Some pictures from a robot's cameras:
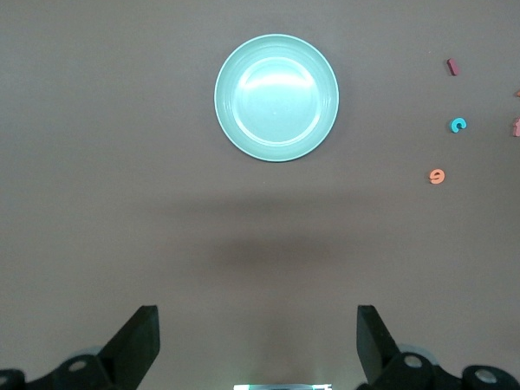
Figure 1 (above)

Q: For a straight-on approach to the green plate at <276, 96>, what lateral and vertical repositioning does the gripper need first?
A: Adjust 0.3 cm right and 17.3 cm up.
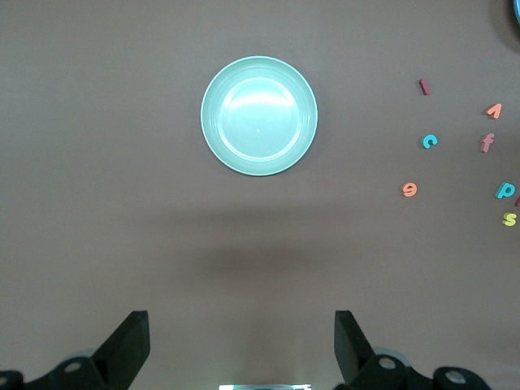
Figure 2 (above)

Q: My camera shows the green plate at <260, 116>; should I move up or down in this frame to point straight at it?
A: Up, in its own frame.
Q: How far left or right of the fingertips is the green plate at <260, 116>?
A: Just about 0.6 cm right.
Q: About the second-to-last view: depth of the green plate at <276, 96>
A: About 54.7 cm from the camera.
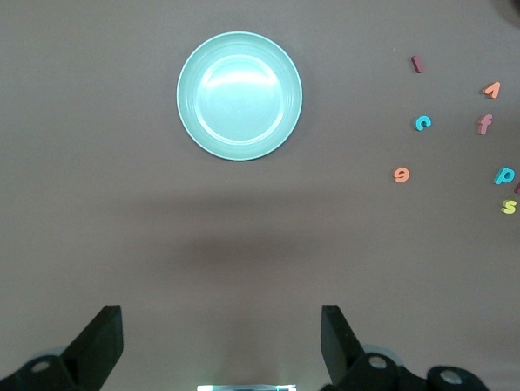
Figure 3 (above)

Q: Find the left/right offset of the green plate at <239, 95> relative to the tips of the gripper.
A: 0.3 cm right or so.
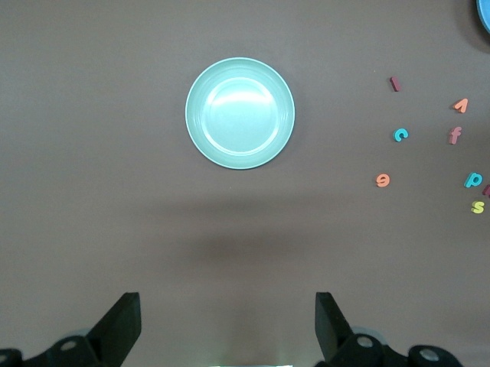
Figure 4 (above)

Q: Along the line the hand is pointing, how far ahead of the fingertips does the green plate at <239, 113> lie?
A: I'd say 40.1 cm.
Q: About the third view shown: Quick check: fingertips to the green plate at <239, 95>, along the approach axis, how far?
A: 39.7 cm more.
